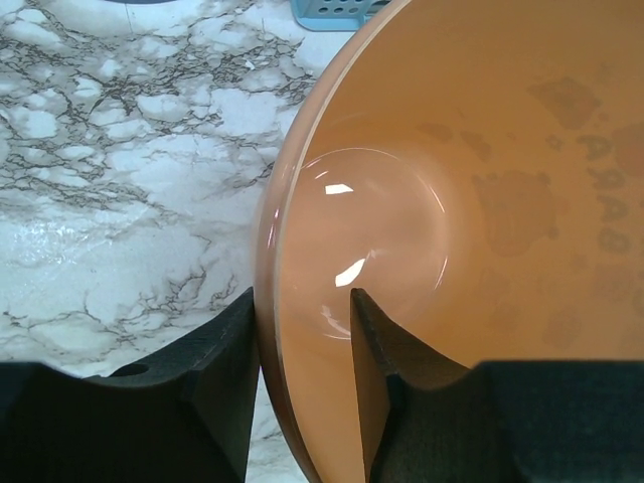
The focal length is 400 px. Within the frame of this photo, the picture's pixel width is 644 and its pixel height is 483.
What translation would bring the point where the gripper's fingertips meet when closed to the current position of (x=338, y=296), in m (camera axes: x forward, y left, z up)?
(0.085, -0.015, -0.011)

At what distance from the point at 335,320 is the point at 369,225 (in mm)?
60

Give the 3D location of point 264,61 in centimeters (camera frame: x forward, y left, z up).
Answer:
(35.1, 5.5, 16.5)

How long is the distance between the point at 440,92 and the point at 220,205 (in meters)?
0.210

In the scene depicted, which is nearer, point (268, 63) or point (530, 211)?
point (530, 211)

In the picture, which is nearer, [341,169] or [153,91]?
[341,169]

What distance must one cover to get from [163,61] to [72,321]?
0.732 feet

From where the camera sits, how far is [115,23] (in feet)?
1.029

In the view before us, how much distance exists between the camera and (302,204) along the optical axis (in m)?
0.224

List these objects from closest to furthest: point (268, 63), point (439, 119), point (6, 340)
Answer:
point (439, 119) < point (6, 340) < point (268, 63)

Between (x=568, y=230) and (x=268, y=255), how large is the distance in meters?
0.190

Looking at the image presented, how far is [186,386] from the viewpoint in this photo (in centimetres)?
6.6

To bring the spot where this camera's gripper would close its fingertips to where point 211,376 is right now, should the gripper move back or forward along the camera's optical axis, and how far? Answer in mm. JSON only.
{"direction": "back", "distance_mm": 70}

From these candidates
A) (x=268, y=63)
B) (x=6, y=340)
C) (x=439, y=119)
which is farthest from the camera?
(x=268, y=63)

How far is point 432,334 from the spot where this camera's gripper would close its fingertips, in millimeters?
121

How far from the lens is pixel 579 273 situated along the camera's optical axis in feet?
0.723

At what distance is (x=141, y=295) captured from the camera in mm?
323

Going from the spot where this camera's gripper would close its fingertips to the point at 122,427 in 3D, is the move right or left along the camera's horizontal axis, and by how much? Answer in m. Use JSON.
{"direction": "left", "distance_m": 0.019}

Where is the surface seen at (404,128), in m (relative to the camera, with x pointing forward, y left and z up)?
(0.223, -0.045, 0.067)

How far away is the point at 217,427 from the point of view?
0.082 meters

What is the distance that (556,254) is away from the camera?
0.227 m

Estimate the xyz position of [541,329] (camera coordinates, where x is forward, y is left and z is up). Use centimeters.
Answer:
(22.2, -12.3, -4.7)

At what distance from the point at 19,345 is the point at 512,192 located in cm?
36.7

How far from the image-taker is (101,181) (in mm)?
313

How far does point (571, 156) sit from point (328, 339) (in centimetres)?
16.9

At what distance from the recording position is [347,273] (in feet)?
0.771

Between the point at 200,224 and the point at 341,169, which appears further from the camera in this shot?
the point at 200,224
